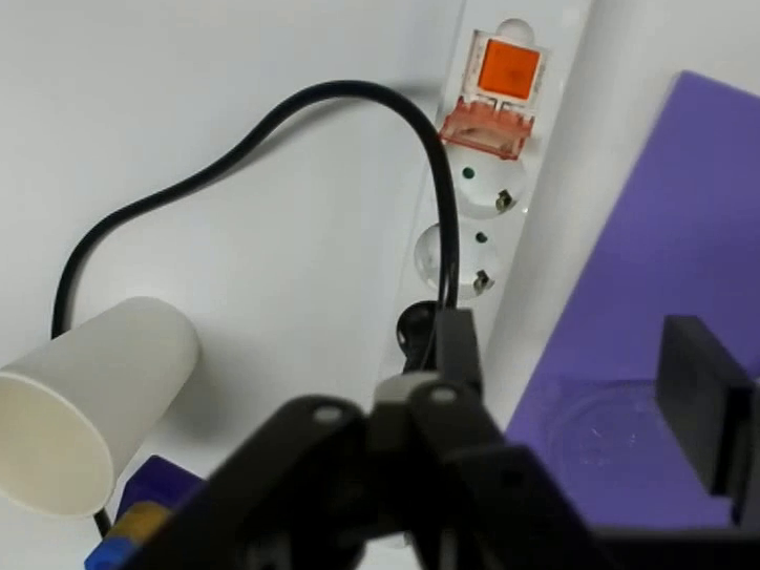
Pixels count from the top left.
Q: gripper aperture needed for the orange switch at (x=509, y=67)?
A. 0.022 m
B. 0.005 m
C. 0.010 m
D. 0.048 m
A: A. 0.022 m
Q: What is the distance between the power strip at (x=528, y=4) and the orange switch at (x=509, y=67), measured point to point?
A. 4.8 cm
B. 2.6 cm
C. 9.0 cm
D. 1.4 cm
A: B. 2.6 cm
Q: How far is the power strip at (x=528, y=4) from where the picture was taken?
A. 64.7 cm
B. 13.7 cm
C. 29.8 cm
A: C. 29.8 cm
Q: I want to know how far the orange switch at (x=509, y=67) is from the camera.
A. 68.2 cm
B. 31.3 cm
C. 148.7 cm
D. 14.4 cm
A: B. 31.3 cm
